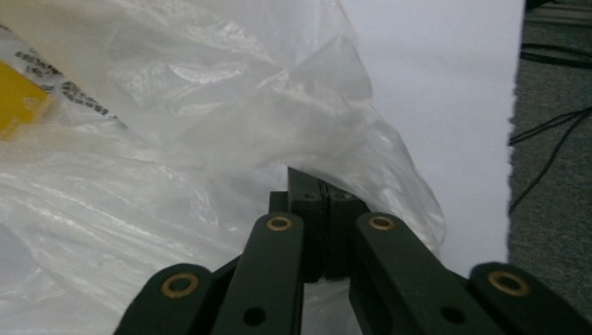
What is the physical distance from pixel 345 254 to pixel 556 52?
1246 mm

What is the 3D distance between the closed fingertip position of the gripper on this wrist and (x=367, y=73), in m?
0.057

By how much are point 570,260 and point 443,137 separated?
2.901 feet

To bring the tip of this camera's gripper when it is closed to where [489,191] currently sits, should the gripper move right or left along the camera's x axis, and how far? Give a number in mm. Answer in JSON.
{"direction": "right", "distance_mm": 66}

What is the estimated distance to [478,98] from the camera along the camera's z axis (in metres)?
0.130

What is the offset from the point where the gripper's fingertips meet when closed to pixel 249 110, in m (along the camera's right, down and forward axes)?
(-0.027, -0.029, 0.007)

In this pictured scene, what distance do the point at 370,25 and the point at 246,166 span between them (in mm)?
96

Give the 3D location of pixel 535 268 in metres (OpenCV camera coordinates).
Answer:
(0.583, 0.247, 0.732)

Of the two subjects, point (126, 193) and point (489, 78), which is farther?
point (489, 78)

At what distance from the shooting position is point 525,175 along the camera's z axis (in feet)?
2.686

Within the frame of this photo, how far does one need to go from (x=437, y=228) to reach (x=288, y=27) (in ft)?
0.351

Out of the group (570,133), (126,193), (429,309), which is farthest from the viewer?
(570,133)

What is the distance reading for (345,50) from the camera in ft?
0.431

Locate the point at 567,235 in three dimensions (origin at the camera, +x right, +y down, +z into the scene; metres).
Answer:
(0.677, 0.169, 0.750)

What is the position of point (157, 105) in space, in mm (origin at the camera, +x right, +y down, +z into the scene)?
(-55, -24, 120)

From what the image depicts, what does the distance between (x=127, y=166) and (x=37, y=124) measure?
0.212 ft

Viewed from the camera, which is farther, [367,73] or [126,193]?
[367,73]

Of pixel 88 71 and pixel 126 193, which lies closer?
pixel 126 193

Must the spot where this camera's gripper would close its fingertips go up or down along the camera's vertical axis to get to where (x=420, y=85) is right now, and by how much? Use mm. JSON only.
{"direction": "up", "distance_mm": 43}

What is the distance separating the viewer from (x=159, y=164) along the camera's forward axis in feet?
0.360

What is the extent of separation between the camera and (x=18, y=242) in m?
0.097

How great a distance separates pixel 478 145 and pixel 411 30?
2.53 inches

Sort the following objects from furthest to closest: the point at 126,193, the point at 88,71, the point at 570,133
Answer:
the point at 570,133 → the point at 88,71 → the point at 126,193

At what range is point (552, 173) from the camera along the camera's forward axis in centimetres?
81.1

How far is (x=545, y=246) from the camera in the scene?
74.7 cm

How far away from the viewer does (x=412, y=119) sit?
0.426 feet

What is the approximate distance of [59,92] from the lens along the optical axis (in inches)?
5.21
